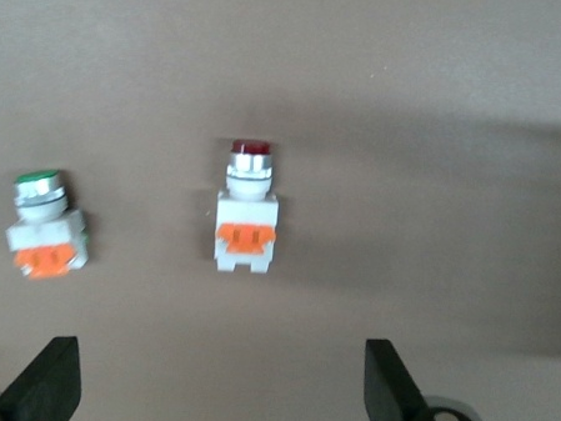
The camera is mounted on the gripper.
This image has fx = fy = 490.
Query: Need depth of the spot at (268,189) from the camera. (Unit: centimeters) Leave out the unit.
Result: 30.0
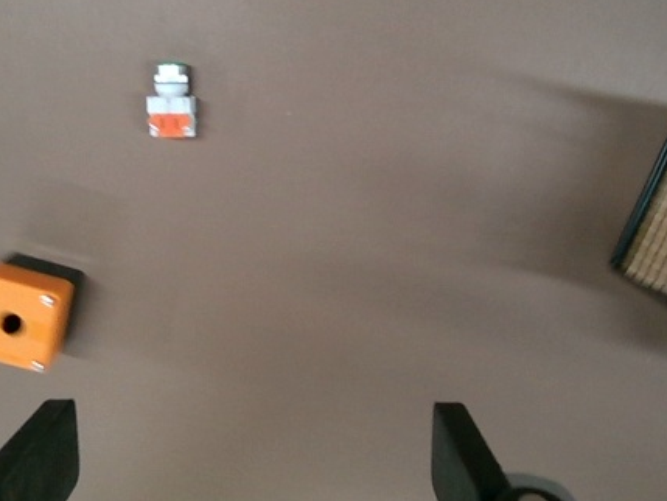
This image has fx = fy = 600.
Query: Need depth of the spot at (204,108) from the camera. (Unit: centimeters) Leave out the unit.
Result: 52.3
